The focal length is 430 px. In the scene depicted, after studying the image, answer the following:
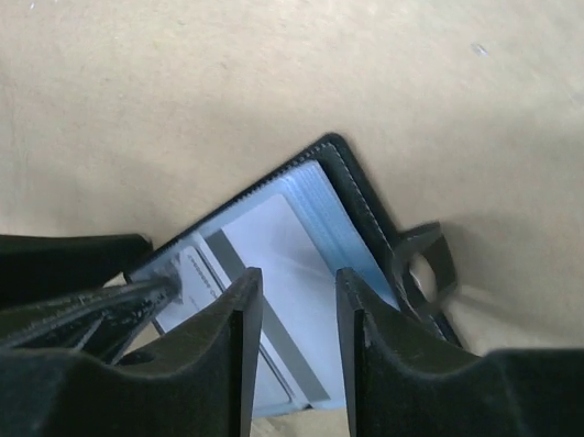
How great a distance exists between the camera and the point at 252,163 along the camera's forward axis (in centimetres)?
17.2

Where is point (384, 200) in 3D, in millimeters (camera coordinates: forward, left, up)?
(147, -31, 6)

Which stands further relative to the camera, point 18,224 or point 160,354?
point 18,224

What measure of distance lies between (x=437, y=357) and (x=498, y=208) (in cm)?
7.2

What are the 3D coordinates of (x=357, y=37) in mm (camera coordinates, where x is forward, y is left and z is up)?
(132, -20, 55)

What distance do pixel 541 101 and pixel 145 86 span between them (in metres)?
0.15

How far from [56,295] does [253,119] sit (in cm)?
12.9

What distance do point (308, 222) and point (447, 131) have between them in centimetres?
5.6

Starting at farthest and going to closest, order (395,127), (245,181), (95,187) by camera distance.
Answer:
(95,187) → (245,181) → (395,127)

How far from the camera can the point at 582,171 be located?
113 millimetres

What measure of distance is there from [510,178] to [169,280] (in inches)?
6.14

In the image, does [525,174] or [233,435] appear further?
[525,174]

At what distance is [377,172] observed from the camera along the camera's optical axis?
0.475 feet

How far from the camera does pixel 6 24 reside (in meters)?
0.22

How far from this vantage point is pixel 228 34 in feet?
0.51

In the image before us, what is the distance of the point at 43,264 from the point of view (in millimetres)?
192

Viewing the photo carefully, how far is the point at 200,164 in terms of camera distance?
18.7 cm

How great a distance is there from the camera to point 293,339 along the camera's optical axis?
0.584 ft

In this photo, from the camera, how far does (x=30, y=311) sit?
6.36 inches

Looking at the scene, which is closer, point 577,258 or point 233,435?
point 233,435

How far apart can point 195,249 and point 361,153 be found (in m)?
0.09

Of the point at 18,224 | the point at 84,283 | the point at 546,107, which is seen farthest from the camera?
the point at 18,224

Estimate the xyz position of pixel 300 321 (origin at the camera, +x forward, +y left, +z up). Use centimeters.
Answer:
(17.3, -0.4, -4.1)
